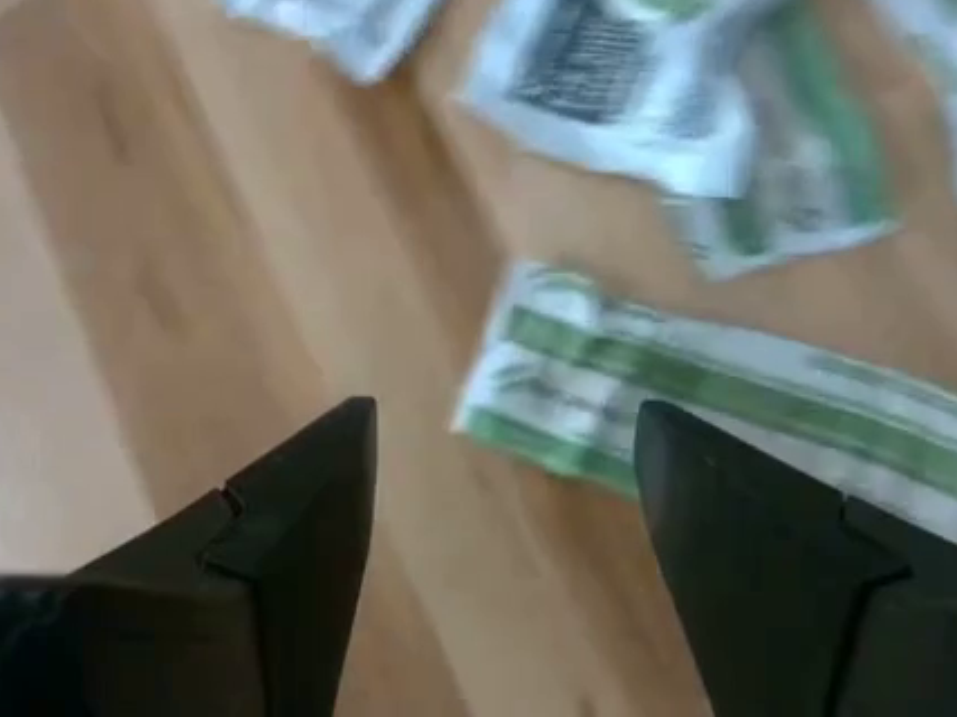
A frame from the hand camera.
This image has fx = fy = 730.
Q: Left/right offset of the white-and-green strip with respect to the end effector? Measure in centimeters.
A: right: 3.9 cm
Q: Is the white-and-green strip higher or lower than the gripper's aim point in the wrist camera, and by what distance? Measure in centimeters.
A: up: 0.3 cm
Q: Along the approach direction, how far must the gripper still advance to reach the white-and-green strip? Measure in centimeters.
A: 1.5 cm
